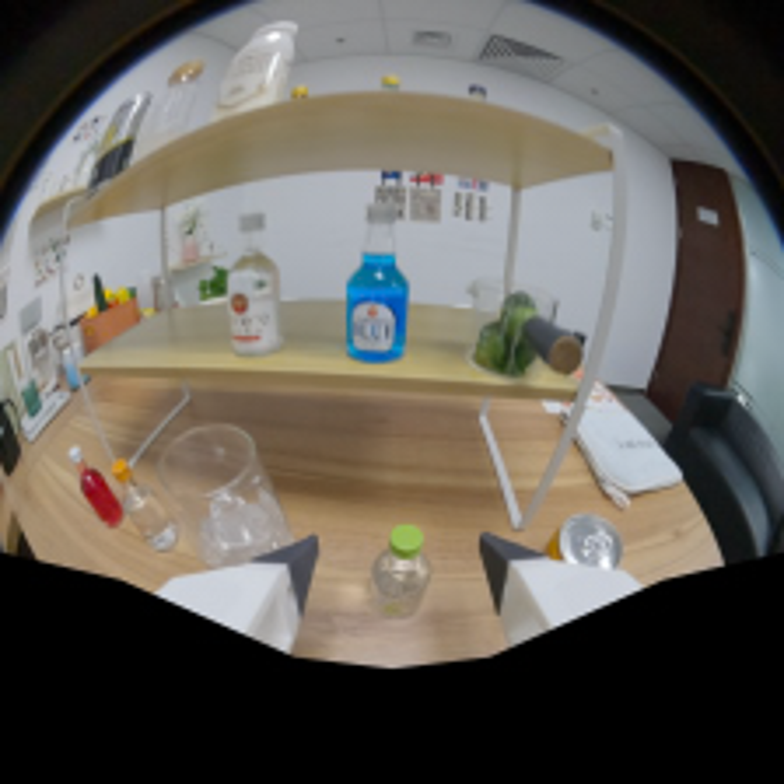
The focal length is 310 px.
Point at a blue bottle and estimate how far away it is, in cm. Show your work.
Location: (376, 302)
Edge pixels: (351, 283), (404, 283)
Apparent span = 404 - 351 = 53 px
Physical span ≈ 3.2 cm
Distance = focal length * physical span / apparent span = 310 * 3.2 / 53 = 18.7 cm
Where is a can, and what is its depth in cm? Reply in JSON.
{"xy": [586, 540], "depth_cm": 14.6}
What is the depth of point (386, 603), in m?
0.159
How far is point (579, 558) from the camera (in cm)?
13.5
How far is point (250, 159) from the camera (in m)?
0.177
